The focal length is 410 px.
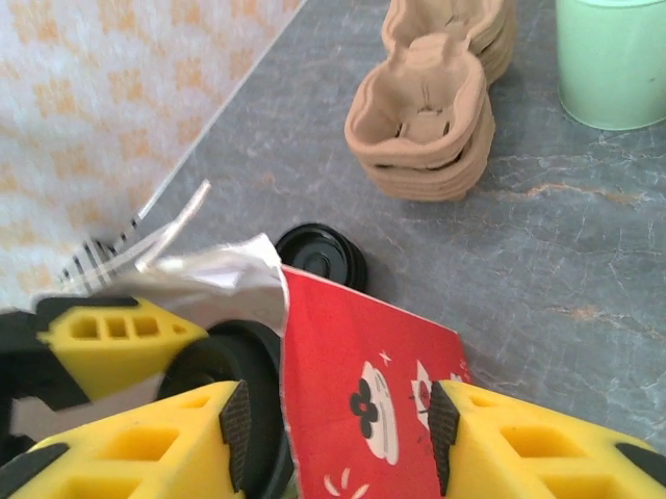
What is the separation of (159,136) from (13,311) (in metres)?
0.577

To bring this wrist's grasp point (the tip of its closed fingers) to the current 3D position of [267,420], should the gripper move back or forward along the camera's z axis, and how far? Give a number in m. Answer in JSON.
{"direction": "forward", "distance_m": 0.063}

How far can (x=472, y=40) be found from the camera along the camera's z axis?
12.60 inches

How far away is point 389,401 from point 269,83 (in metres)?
0.517

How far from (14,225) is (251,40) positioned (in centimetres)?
46.9

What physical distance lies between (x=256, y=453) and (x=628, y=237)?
1.045ft

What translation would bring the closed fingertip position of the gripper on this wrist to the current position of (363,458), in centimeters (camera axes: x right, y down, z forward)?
(1.0, 4.7, 6.2)

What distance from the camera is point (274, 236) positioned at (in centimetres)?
49.4

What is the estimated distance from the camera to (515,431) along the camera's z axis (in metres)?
0.070

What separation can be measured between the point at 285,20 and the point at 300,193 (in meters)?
0.317

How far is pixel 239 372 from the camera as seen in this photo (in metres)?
0.163

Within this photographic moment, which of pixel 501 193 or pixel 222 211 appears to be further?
pixel 222 211

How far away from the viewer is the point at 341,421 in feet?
0.507

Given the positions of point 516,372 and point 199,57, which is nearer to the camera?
point 516,372

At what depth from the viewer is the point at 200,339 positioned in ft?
0.608

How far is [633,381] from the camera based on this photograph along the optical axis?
0.947 feet

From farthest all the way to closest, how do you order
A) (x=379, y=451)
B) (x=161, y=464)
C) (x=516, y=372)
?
(x=516, y=372) > (x=379, y=451) > (x=161, y=464)

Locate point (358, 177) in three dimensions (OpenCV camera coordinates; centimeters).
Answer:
(2.4, -7.8, 46.0)

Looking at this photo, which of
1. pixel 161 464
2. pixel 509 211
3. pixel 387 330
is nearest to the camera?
pixel 161 464

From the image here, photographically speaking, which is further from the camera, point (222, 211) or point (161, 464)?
point (222, 211)

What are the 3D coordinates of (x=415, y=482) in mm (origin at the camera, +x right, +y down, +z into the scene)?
(35, 106, 180)

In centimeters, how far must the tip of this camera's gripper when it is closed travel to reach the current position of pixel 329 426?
6.3

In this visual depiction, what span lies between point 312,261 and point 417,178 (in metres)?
0.135

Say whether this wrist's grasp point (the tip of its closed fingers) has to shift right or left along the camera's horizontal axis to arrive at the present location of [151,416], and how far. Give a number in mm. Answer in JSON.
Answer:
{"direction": "left", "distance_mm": 34}

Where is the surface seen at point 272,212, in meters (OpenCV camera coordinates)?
(-0.081, -0.042, 0.507)

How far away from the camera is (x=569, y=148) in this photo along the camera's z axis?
35.9 cm

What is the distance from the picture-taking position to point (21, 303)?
0.685m
